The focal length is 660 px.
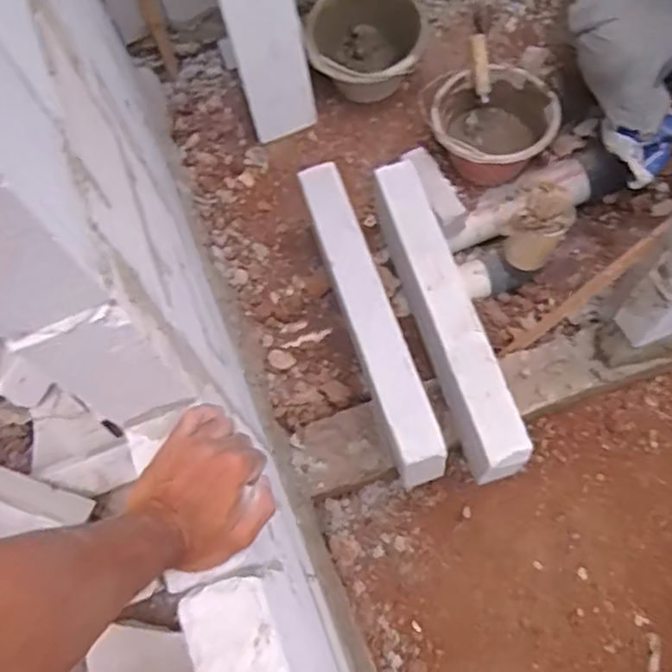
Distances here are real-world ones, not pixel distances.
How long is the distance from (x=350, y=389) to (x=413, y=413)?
0.884 ft

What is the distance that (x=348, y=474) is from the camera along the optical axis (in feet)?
3.99

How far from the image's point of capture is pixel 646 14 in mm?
1024

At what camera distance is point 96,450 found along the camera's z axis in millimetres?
1157

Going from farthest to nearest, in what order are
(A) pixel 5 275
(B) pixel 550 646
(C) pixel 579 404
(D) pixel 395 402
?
(C) pixel 579 404 → (B) pixel 550 646 → (D) pixel 395 402 → (A) pixel 5 275

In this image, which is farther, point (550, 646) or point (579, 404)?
point (579, 404)

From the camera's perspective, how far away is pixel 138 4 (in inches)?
53.07

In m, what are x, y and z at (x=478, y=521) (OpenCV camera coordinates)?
(0.283, 0.366, 1.297)

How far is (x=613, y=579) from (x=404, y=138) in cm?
98.2

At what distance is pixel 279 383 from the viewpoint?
4.151 ft

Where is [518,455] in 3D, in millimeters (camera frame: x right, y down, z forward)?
(282, 185, 1014)

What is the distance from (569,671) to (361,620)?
0.39 metres

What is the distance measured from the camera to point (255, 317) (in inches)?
52.69

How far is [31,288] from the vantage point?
382mm

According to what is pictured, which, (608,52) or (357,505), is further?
(357,505)

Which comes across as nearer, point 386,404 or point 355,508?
point 386,404

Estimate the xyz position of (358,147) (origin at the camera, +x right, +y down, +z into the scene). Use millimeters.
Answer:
(48, -412, 1431)

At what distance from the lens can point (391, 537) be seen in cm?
128.9

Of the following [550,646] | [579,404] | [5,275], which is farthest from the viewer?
[579,404]

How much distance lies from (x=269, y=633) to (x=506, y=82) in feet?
3.78

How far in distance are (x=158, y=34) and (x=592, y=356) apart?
1121 mm

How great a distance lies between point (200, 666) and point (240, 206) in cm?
102.0

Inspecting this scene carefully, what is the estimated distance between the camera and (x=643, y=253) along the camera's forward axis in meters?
1.01
